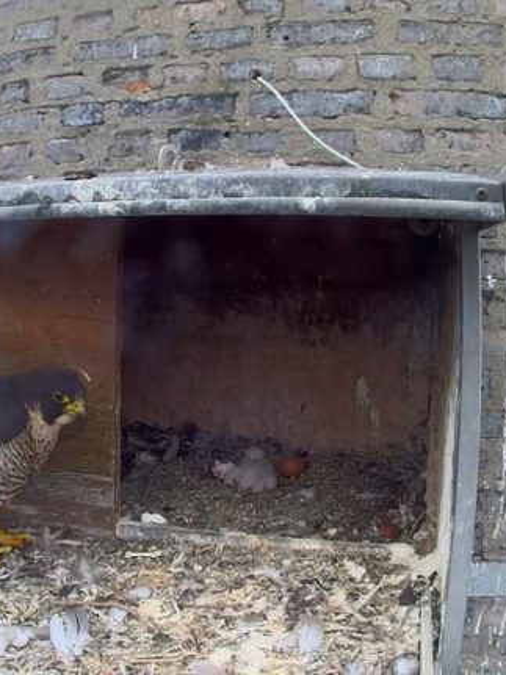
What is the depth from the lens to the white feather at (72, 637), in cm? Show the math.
Edges: (69, 607), (69, 661)
Real size across the view ≈ 12.0 cm
Size in the image = 661 − 607 = 54 px
Focal length ≈ 790 px
Distance from the camera = focal length × real size / size in the image = 790 × 12.0 / 54 = 175.6 cm
